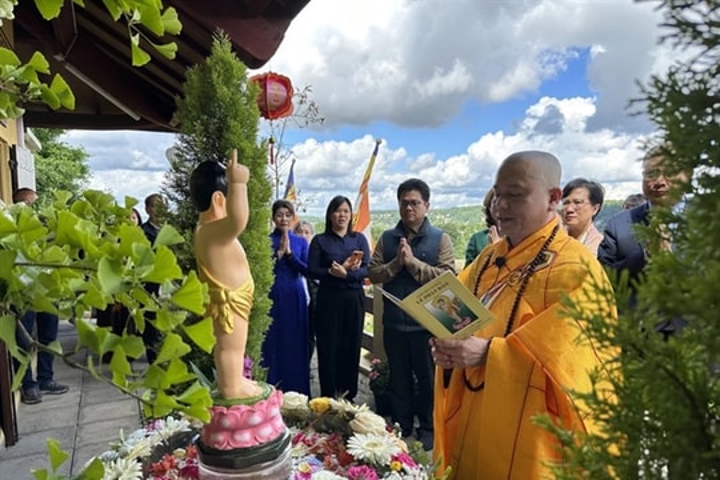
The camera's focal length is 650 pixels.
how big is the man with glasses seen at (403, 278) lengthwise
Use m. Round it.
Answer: Approx. 1.6 m
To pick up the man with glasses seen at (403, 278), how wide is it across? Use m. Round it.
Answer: Approx. 0.5 m
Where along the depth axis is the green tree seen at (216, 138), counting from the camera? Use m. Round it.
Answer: Approx. 3.6 m
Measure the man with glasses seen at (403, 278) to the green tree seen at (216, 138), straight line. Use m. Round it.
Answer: Approx. 1.4 m
